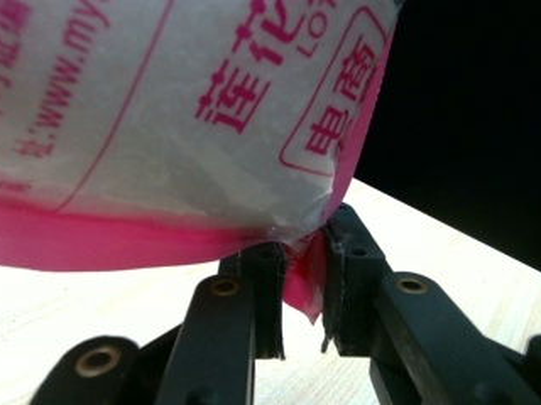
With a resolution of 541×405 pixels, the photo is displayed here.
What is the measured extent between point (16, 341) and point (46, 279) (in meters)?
0.037

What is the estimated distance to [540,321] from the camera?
231 mm

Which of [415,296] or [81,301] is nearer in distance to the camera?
[415,296]

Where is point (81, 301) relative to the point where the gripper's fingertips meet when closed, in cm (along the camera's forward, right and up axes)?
(5.7, -9.7, -4.0)

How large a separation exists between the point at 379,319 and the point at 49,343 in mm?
139

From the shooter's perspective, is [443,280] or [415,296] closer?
[415,296]

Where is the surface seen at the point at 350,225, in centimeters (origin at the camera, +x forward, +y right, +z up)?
(9.2, 2.0, -0.6)

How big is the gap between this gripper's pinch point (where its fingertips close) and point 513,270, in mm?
242

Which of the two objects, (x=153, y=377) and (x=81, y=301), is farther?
(x=81, y=301)

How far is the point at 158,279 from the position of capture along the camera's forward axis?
191 millimetres

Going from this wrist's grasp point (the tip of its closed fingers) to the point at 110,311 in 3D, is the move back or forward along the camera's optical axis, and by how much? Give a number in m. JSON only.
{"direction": "forward", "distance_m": 0.055}

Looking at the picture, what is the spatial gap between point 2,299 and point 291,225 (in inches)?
6.00

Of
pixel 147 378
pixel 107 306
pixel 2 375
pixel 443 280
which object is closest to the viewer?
pixel 147 378

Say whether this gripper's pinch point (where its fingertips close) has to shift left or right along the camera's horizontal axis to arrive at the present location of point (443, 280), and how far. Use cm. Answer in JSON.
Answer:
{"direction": "right", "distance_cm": 10.8}

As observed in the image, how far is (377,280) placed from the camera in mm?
78

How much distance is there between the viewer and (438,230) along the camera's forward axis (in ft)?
1.021

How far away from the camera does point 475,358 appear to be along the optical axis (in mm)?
54

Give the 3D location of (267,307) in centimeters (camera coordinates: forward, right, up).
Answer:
(8.1, -0.1, -2.3)

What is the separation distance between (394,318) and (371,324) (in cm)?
1.4

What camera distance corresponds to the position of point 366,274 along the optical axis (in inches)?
3.05

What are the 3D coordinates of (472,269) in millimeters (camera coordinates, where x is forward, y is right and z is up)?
(267, 147, -48)

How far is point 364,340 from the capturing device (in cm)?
8.2

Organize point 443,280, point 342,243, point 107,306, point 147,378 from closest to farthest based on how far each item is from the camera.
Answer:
1. point 147,378
2. point 342,243
3. point 107,306
4. point 443,280

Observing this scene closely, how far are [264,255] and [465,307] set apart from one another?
0.197m

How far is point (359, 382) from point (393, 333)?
0.116m

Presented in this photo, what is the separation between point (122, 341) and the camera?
0.200ft

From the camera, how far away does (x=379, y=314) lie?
75 mm
